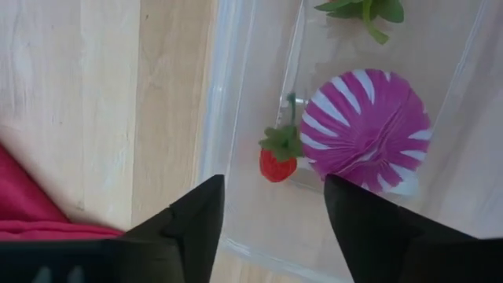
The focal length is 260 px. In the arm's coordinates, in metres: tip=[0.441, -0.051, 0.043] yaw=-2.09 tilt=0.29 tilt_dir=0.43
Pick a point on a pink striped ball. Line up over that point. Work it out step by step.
Pink striped ball: pixel (365, 130)
Spot straight below the gripper: (287, 165)
Gap right in the picture ≈ 0.033 m
Gap up in the picture ≈ 0.026 m
Picture right, in the arm's axes = (cos(yaw), sin(yaw)) = (cos(-2.09), sin(-2.09)) = (-0.496, -0.868)
Picture up, in the arm's axes = (-sin(yaw), cos(yaw)) = (0.868, -0.496)
Move = gap right · picture right + gap up · picture up = 0.033 · (-0.496, -0.868) + 0.026 · (0.868, -0.496) = (0.006, -0.042) m
New position = tip + move = (0.441, -0.051) + (0.006, -0.042) = (0.447, -0.093) m
Length of the move = √(0.006² + (-0.042)²) = 0.042 m
Lined up already (within 0.02 m)? 0.042 ≥ 0.02, so no
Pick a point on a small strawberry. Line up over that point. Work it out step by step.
Small strawberry: pixel (277, 161)
Spot straight below the gripper: (287, 165)
Gap right in the picture ≈ -0.006 m
Gap up in the picture ≈ 0.002 m
Picture right, in the arm's axes = (cos(yaw), sin(yaw)) = (cos(-2.09), sin(-2.09)) = (-0.496, -0.868)
Picture up, in the arm's axes = (-sin(yaw), cos(yaw)) = (0.868, -0.496)
Move = gap right · picture right + gap up · picture up = -0.006 · (-0.496, -0.868) + 0.002 · (0.868, -0.496) = (0.005, 0.004) m
New position = tip + move = (0.441, -0.051) + (0.005, 0.004) = (0.446, -0.047) m
Length of the move = √(0.005² + 0.004²) = 0.006 m
Lined up already (within 0.02 m)? 0.006 < 0.02, so yes
